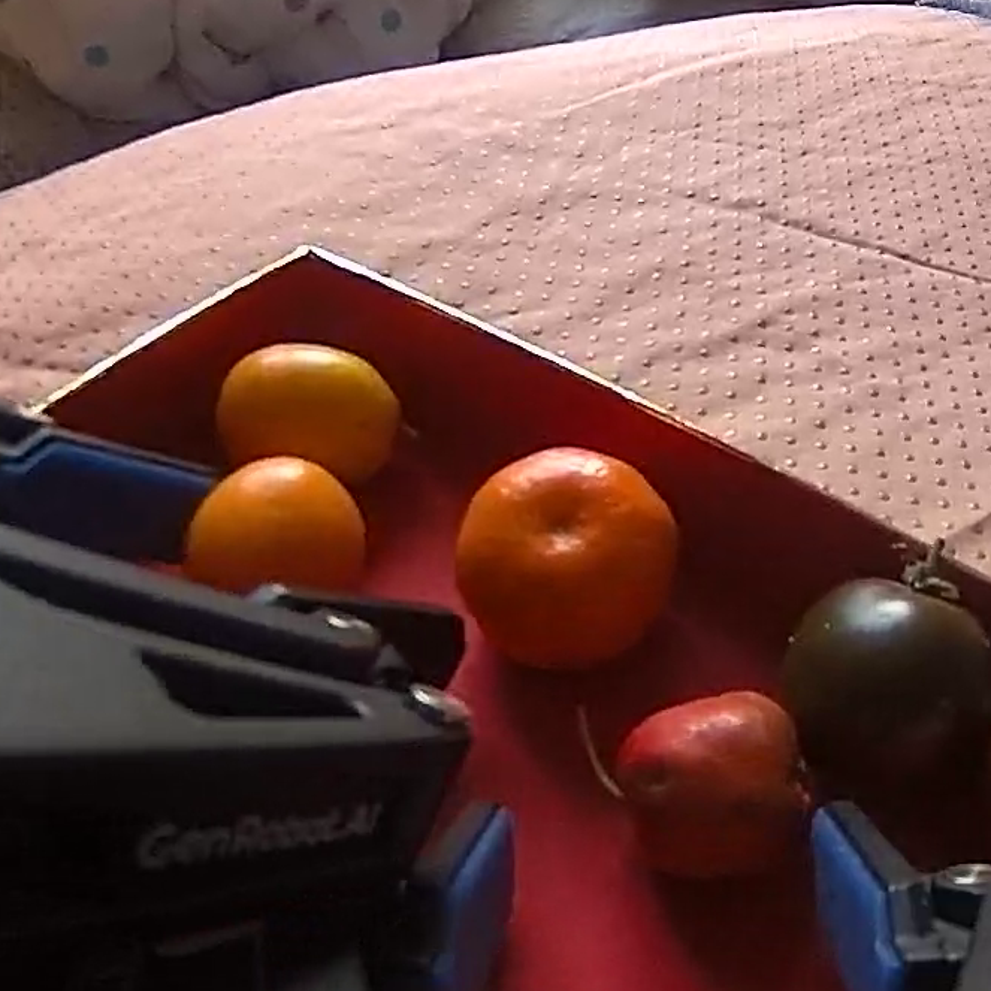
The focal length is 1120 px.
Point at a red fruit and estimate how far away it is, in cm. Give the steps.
Pixel: (713, 780)
Edges: (692, 700), (732, 878)
Apparent span = sqrt((732 - 692)^2 + (878 - 700)^2) = 182 px
Actual span ≈ 2.9 cm
Depth = focal length * actual span / apparent span = 1120 * 2.9 / 182 = 17.8 cm
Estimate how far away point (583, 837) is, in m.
0.184
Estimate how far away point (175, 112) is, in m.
0.694
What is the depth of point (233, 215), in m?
0.290
